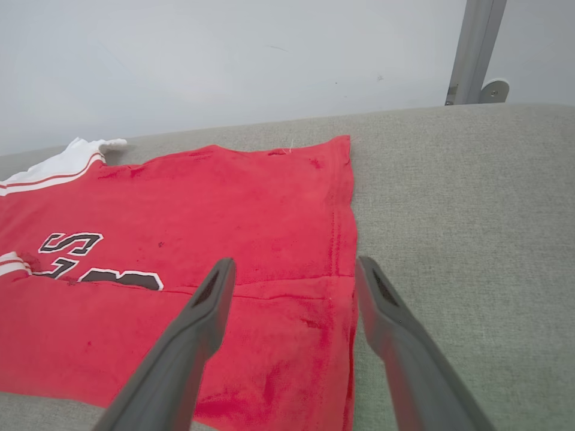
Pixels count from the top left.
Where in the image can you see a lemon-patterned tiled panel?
This image doesn't seem to have a lemon-patterned tiled panel in it.
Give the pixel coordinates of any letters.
(70,242)
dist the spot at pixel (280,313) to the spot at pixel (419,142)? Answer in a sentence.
A string stretched from the spot at pixel (280,313) to the spot at pixel (419,142) would measure 229 mm.
